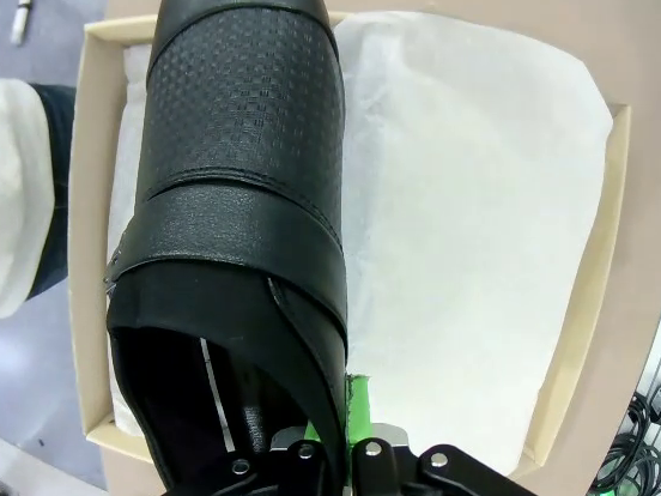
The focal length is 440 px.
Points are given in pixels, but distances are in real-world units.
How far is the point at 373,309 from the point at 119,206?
0.184 m

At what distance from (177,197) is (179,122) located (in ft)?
0.083

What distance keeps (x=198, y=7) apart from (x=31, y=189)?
1.373ft

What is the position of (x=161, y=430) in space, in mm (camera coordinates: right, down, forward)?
(-51, 56, 119)

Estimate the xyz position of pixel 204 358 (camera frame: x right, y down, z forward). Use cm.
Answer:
(-4.1, 3.6, 13.5)

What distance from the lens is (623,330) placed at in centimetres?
31.8

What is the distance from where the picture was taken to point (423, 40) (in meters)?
0.199

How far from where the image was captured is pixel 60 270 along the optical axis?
509mm

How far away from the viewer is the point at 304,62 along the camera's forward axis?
4.99 inches

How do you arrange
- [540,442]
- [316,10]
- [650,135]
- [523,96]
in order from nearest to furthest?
[316,10], [523,96], [650,135], [540,442]

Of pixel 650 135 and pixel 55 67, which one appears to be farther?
pixel 55 67

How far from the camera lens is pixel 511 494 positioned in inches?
3.19

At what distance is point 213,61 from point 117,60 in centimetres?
18.3

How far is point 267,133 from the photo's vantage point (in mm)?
117

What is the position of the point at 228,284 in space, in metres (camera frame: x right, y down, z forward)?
(-0.023, 0.008, 0.096)

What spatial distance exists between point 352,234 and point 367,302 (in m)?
0.038

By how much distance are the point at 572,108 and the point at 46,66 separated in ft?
4.304

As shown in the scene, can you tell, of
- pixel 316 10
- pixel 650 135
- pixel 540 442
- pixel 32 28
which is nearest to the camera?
pixel 316 10

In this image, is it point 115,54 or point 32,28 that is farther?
point 32,28

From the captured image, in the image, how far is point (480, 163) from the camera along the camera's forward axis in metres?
0.218

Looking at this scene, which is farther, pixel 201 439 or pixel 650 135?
pixel 650 135

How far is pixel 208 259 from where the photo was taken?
3.83 inches

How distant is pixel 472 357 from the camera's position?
0.250 meters
